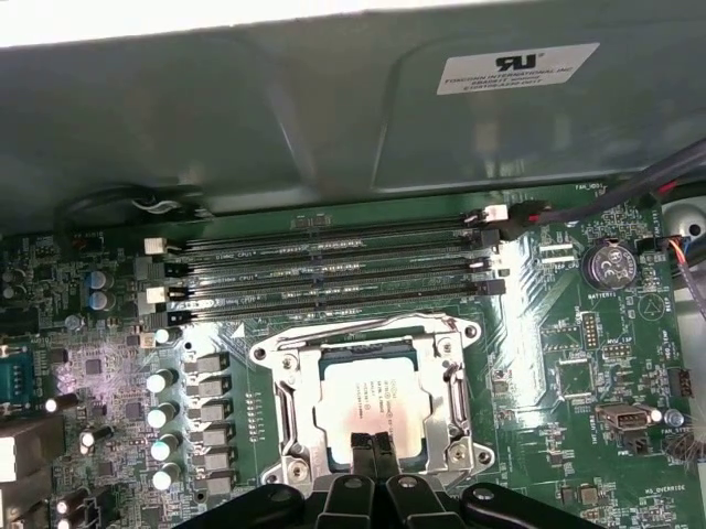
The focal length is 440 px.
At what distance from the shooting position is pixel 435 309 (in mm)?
196

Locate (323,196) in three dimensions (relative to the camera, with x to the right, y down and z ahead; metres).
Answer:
(-0.013, -0.032, 0.191)

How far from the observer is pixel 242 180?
0.162m

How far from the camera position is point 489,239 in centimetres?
18.0

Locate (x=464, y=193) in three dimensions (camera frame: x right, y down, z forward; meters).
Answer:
(0.051, -0.035, 0.200)

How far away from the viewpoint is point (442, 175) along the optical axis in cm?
17.9

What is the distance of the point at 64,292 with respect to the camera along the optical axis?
19.6 cm

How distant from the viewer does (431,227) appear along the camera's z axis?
197 millimetres

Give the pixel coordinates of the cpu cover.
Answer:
(444,386)

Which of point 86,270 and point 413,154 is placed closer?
point 413,154

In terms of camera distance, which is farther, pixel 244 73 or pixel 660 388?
pixel 660 388

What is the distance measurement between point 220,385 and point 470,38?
6.39 inches

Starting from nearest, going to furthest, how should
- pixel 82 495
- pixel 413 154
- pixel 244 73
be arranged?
pixel 244 73, pixel 413 154, pixel 82 495

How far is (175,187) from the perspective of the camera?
0.166 m

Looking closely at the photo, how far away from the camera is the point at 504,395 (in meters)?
0.195

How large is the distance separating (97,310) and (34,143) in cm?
9.7

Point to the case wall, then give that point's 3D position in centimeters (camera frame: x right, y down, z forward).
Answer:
[332,122], at (-0.6, -3.8, 11.4)

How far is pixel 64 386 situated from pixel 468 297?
18.6cm

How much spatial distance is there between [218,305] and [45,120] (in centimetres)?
10.9
